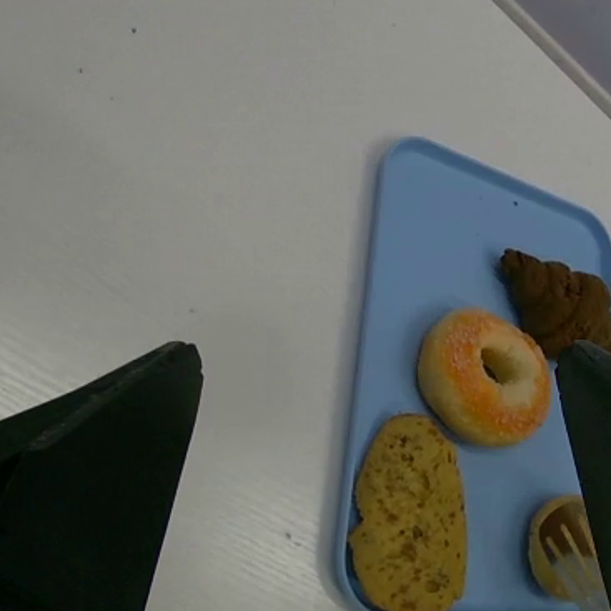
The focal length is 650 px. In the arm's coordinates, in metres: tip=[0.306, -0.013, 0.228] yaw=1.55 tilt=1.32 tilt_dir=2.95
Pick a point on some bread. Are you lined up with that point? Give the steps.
Bread: pixel (408, 540)
Spot straight below the gripper: (160, 452)
Gap right in the picture: about 0.126 m
Gap up in the picture: about -0.040 m
Picture right, in the arm's axes = (cos(yaw), sin(yaw)) = (cos(1.55), sin(1.55)) = (0.021, 1.000)
Picture up, in the arm's axes = (-sin(yaw), cos(yaw)) = (-1.000, 0.021)
Move = gap right * picture right + gap up * picture up = 0.126 * (0.021, 1.000) + (-0.040) * (-1.000, 0.021) = (0.043, 0.125) m
Target = tip + move = (0.306, -0.013) + (0.043, 0.125) = (0.349, 0.112) m
Distance to move = sqrt(0.043^2 + 0.125^2) = 0.132 m
Lined up (within 0.02 m)? 0.132 >= 0.02, so no
